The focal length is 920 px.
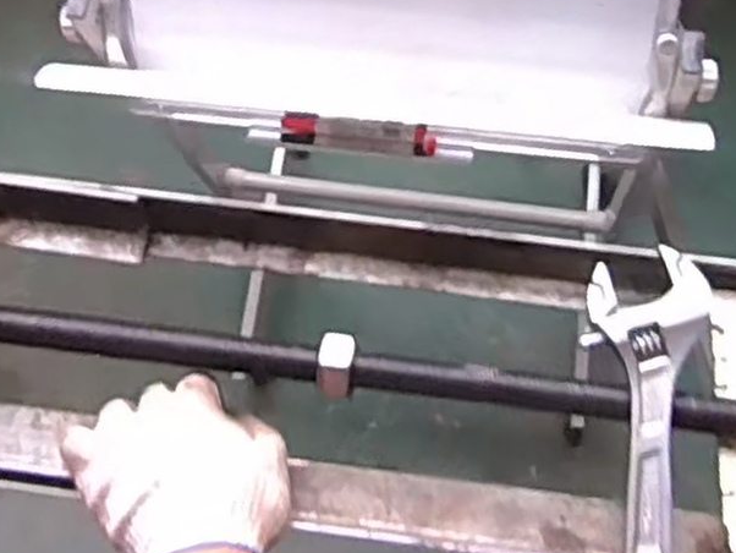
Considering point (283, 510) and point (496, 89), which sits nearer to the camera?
point (283, 510)

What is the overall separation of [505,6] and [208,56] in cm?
26.9

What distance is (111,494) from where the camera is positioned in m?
0.602

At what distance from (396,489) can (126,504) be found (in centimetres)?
17.5

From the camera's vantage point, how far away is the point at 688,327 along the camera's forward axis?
1.945ft

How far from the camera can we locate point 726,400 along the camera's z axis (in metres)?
0.599

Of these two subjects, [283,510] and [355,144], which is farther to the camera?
[355,144]

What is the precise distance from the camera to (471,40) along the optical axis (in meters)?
0.798

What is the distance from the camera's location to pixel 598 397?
1.989 feet

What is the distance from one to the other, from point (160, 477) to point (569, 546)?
0.883 ft

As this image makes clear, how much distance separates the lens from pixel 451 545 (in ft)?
2.006

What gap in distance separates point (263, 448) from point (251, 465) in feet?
0.052

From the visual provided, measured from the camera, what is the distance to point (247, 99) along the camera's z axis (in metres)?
0.843

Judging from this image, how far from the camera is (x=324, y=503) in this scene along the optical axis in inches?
25.56

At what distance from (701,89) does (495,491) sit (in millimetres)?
380

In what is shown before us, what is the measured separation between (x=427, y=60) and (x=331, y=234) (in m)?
0.219

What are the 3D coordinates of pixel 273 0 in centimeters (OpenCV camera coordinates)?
(-8.2, -24.3, 80.3)

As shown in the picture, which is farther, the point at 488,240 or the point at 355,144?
the point at 355,144

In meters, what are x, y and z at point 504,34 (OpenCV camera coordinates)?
(0.120, -0.212, 0.788)

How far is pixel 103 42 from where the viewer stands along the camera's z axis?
2.697 ft

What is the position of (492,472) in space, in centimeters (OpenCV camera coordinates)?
(19.9, 30.6, 147.7)
